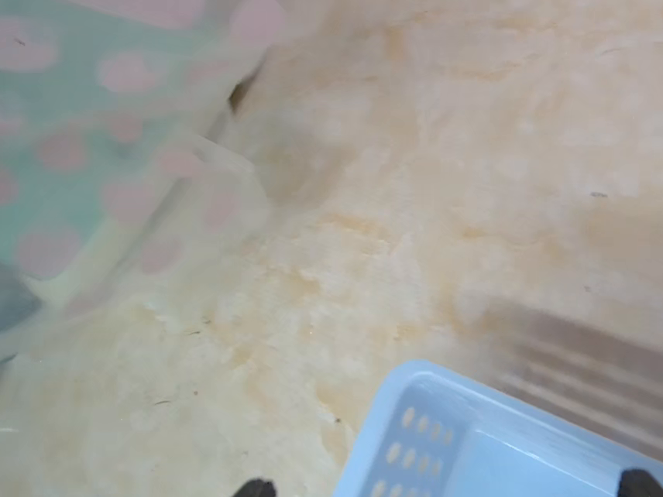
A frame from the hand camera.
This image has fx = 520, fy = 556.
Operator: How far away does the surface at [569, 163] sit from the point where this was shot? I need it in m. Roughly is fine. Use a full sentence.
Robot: The range from the camera to the surface at [569, 163] is 0.32m.
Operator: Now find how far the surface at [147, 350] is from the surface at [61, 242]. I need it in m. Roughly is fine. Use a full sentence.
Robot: The segment joining the surface at [61, 242] and the surface at [147, 350] has a length of 0.11m.
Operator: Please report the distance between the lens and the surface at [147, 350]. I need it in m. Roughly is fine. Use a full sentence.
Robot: Relative to the camera, the surface at [147, 350] sits at a depth of 0.45m.
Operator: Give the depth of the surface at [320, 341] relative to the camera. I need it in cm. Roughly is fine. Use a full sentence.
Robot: Looking through the camera, the surface at [320, 341] is about 36cm away.
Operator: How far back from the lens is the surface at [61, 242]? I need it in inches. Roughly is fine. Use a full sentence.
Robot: The distance from the camera to the surface at [61, 242] is 18in.
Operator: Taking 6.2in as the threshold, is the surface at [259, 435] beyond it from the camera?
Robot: Yes
